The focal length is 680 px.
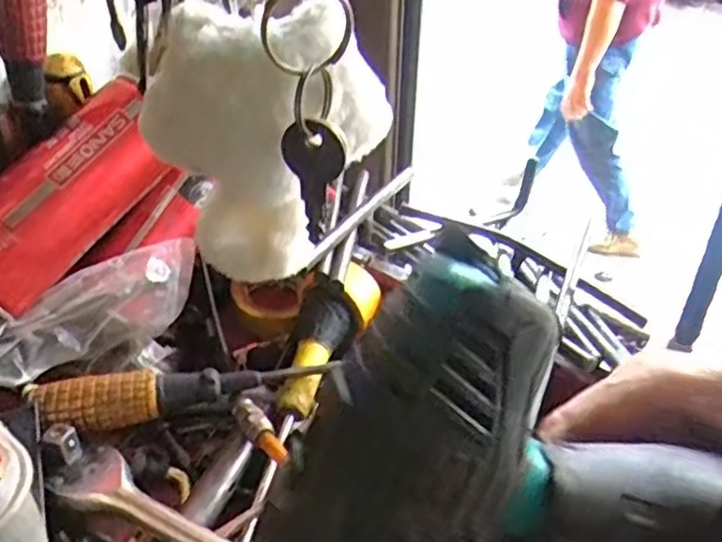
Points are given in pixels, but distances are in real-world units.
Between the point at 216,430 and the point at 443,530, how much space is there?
241mm

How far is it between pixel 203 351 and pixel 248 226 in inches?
8.33

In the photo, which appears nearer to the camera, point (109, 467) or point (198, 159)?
point (198, 159)

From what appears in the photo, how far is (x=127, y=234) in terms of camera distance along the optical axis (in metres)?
0.406

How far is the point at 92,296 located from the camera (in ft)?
1.275

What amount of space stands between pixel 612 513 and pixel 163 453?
264mm

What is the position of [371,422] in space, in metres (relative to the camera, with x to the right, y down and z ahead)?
(0.003, 0.040, 0.179)

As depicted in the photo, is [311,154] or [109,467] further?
[109,467]

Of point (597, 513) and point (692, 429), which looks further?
point (692, 429)

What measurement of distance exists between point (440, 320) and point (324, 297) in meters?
0.244

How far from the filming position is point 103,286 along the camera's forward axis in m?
0.391

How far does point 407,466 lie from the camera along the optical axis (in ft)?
0.584

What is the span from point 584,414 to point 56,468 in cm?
25.9

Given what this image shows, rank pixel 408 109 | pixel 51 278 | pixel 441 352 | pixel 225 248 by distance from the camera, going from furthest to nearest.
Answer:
pixel 408 109, pixel 51 278, pixel 225 248, pixel 441 352

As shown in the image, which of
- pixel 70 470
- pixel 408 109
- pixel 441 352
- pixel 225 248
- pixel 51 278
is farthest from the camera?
pixel 408 109

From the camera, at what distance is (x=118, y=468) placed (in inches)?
13.67

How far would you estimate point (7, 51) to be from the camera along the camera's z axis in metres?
0.366

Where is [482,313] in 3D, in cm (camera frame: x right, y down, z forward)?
(3.1, 1.1, 17.4)

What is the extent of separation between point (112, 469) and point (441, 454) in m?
0.230

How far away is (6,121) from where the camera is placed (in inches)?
15.24

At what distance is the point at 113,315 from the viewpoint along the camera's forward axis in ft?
1.332

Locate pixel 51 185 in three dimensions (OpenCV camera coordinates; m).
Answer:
(-0.164, -0.045, 0.362)

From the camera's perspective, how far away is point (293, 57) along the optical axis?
7.72 inches
